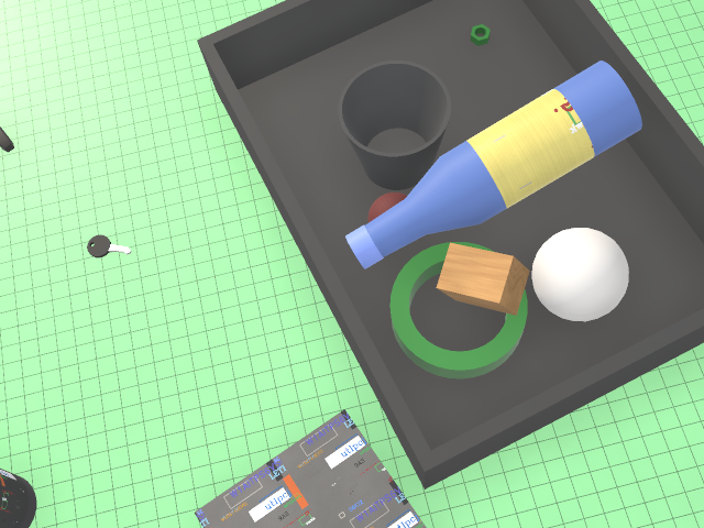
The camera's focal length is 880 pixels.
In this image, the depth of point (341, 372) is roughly 694 mm.
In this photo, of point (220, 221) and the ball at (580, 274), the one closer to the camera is the ball at (580, 274).
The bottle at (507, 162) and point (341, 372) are 206 mm apart.
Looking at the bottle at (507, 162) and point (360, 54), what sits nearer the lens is the bottle at (507, 162).
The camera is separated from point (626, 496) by 641 mm.
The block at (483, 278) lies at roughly 639 mm from the camera.
